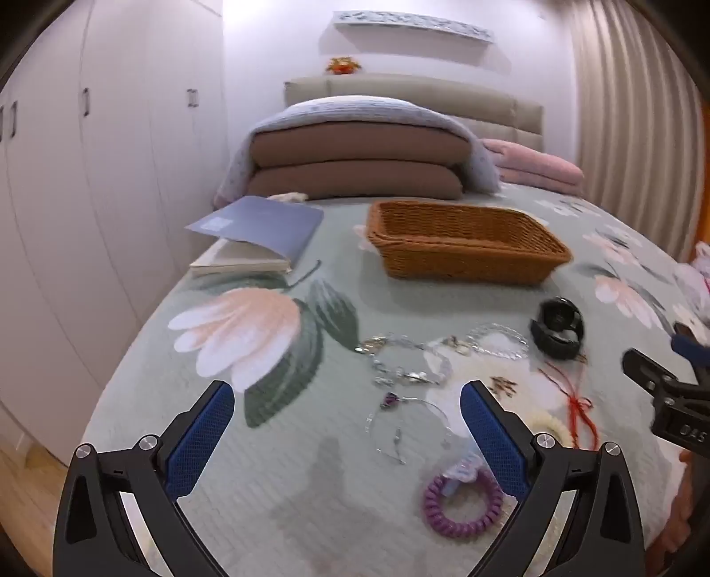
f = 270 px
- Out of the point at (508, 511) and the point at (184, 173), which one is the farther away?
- The point at (184, 173)
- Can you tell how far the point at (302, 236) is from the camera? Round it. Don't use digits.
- Forty-five centimetres
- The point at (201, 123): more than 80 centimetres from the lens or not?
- Yes
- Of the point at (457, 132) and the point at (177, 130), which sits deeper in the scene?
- The point at (177, 130)
